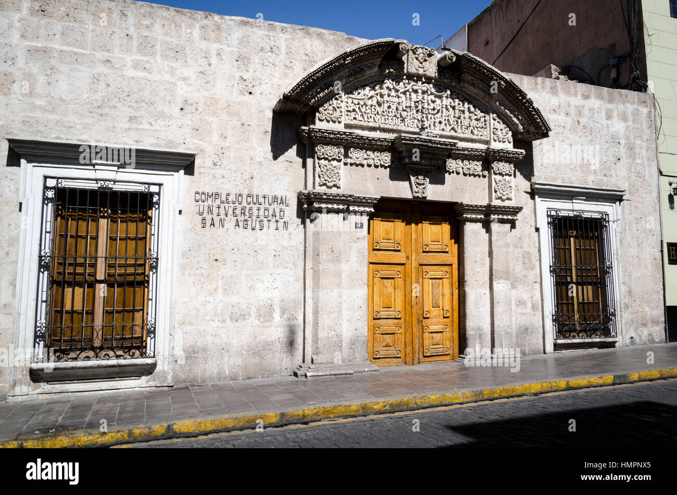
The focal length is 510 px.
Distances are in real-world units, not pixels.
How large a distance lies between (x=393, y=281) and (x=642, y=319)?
544 cm

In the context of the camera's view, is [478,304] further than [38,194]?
Yes

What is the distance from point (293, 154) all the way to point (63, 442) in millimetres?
4718

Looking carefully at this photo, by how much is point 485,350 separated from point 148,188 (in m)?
5.70

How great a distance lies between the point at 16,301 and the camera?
616 cm

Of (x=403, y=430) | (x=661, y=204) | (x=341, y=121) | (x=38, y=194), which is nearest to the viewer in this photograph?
(x=403, y=430)

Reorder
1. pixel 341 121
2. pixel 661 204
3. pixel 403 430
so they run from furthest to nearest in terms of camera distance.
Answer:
1. pixel 661 204
2. pixel 341 121
3. pixel 403 430

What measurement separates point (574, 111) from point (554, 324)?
4056 mm

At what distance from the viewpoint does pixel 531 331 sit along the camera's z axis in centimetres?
892

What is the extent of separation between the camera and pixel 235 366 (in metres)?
7.06

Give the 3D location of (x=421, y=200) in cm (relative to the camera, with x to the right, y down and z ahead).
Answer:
(133, -75, 824)

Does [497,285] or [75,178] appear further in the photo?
[497,285]

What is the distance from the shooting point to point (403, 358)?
8141 millimetres

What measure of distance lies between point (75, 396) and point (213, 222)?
274 cm

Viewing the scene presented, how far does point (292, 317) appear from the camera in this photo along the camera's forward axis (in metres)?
7.40

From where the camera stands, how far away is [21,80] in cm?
639

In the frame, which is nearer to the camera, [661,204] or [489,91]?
[489,91]

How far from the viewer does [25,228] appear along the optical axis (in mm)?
6254

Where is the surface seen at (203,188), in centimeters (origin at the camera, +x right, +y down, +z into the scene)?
(-186, -82, 706)

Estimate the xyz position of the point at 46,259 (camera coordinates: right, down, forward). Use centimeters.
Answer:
(-361, 15, 635)

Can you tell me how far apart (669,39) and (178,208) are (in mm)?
10621

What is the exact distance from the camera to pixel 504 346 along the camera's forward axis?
845 centimetres

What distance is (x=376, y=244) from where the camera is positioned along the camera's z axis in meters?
8.05
